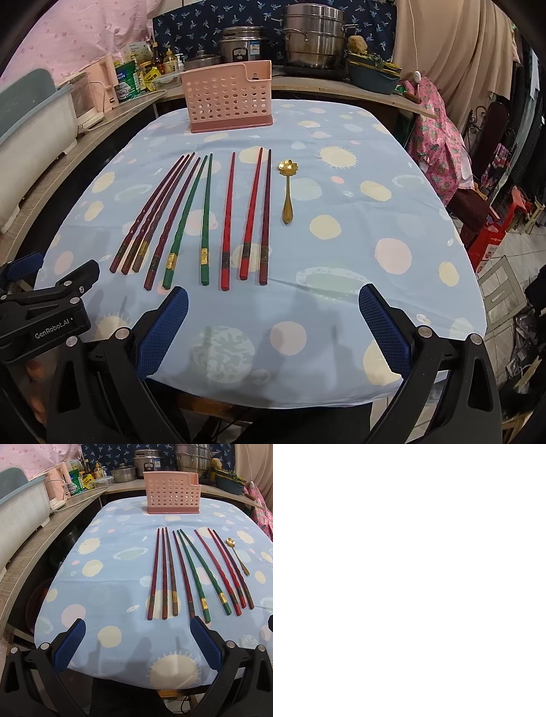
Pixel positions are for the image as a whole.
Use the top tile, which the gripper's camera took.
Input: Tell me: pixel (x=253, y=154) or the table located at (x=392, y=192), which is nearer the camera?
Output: the table located at (x=392, y=192)
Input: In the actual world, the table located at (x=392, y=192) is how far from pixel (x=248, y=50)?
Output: approximately 91.0 cm
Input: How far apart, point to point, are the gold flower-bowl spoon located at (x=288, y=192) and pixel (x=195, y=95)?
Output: approximately 30.2 cm
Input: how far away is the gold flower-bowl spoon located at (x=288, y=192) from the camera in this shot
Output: approximately 27.3 cm
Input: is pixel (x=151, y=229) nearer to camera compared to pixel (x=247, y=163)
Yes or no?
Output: yes
